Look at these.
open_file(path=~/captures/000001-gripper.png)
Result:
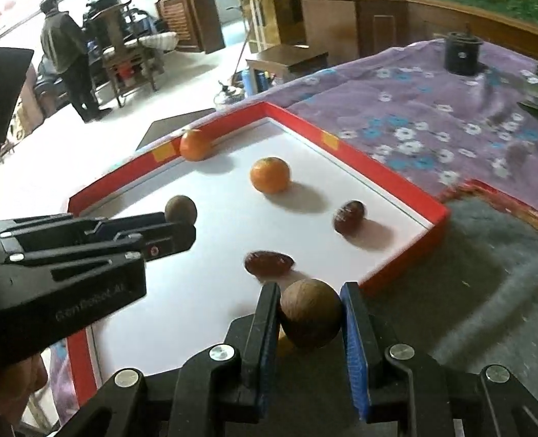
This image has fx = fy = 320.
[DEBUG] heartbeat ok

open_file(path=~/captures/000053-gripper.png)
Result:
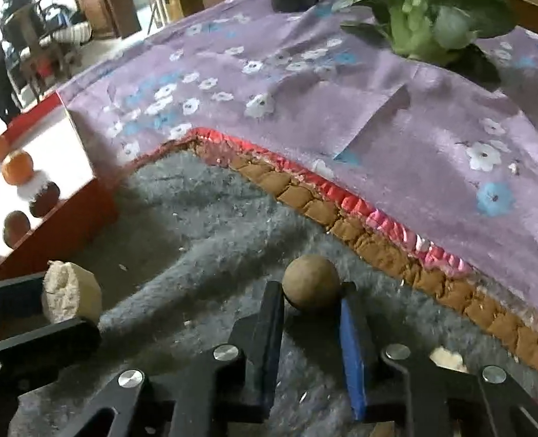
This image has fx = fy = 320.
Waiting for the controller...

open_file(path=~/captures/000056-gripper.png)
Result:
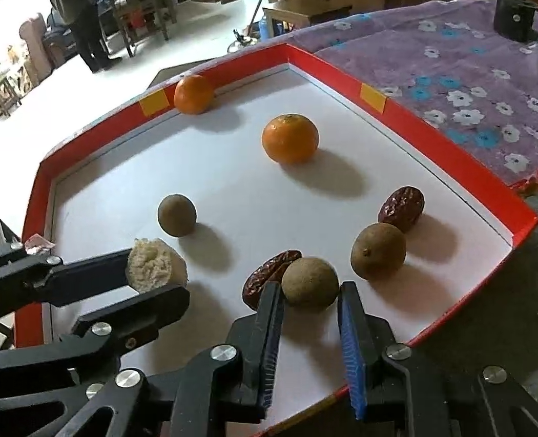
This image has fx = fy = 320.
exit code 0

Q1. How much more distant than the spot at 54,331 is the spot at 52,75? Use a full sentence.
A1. The depth of the spot at 52,75 exceeds that of the spot at 54,331 by 288.6 centimeters.

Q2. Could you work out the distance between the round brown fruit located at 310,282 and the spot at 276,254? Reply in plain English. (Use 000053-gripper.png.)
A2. Straight-line distance, the round brown fruit located at 310,282 to the spot at 276,254: 3.2 centimeters.

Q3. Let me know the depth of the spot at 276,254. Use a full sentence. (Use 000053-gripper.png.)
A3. The camera is separated from the spot at 276,254 by 14.1 centimeters.

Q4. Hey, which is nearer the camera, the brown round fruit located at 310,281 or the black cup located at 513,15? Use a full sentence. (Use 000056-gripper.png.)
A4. From the camera's viewpoint, the closer of the brown round fruit located at 310,281 and the black cup located at 513,15 is the brown round fruit.

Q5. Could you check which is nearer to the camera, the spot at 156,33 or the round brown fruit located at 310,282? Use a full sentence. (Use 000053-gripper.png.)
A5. Of the round brown fruit located at 310,282 and the spot at 156,33, the one nearer the lens is the round brown fruit located at 310,282.

